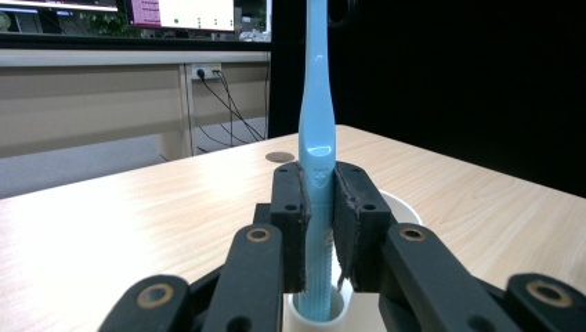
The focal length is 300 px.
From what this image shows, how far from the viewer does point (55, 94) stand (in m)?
1.145

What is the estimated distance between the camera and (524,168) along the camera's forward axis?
2.485ft

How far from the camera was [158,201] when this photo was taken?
349mm

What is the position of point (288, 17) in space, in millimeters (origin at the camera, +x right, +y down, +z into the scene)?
(-21, -618, 1241)

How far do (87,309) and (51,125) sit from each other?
4.194ft

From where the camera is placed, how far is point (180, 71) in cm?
138.6

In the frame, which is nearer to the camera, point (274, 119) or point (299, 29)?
point (299, 29)

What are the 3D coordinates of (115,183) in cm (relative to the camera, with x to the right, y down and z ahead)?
(-22.8, 2.2, 38.3)

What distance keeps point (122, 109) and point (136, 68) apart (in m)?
0.190

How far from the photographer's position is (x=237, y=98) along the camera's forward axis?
165.1 cm

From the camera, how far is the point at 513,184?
1.421 feet

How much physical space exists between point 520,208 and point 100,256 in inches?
18.44

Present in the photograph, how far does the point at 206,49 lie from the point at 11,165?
146.2cm

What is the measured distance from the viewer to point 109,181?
0.388 m

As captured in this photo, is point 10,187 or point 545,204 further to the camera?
point 10,187

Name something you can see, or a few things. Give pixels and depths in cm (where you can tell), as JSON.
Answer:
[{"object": "white cup", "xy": [404, 208], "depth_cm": 18.0}, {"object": "light blue toothbrush", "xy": [318, 118], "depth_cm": 8.3}, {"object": "small white tube", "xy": [317, 327]}]

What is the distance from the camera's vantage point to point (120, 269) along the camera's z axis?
0.819 ft

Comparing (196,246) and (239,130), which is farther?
(239,130)
